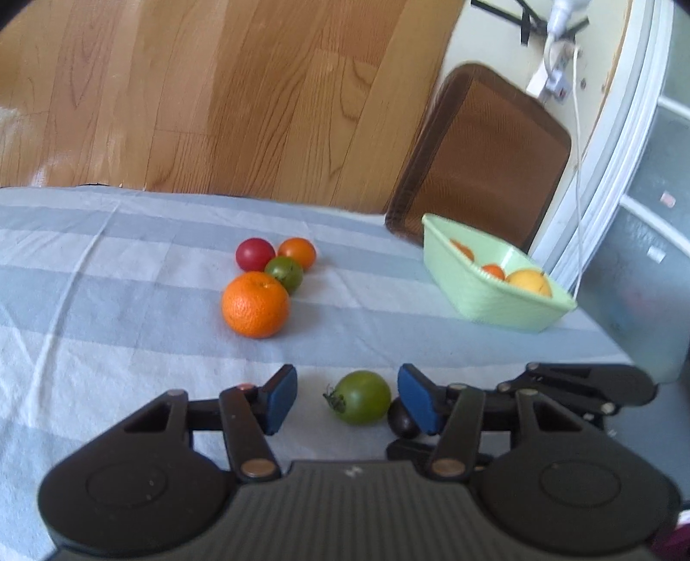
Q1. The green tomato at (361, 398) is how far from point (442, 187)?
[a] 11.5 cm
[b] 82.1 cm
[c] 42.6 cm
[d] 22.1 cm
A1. [c]

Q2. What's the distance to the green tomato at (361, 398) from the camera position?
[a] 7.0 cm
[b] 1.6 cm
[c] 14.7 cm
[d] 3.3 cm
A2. [c]

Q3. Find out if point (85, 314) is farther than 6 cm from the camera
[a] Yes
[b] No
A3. [a]

